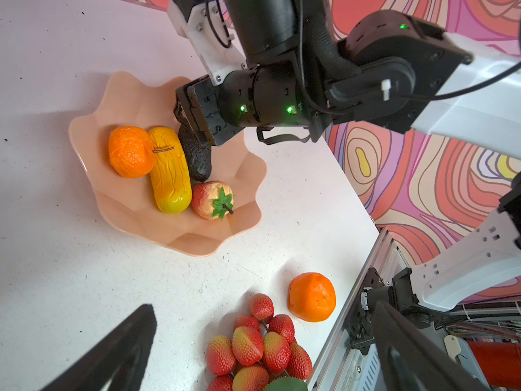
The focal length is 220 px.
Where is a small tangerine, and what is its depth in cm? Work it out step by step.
Location: (130, 151)
Opposite edges: (128, 126), (134, 178)
Apparent size = √((134 - 128)² + (178 - 126)²) = 52 px
Physical size ≈ 5.8 cm
Depth = focal length × physical size / apparent size = 220 × 5.8 / 52 = 24.5 cm
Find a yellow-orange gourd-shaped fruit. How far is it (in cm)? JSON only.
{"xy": [169, 170], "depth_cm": 28.7}
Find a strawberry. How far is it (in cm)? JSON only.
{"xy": [211, 200], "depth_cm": 30.1}
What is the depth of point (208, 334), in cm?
28.0
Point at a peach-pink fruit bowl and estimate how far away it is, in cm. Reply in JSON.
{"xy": [121, 102], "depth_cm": 28.4}
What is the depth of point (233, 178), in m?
0.381
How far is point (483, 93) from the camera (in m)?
0.165
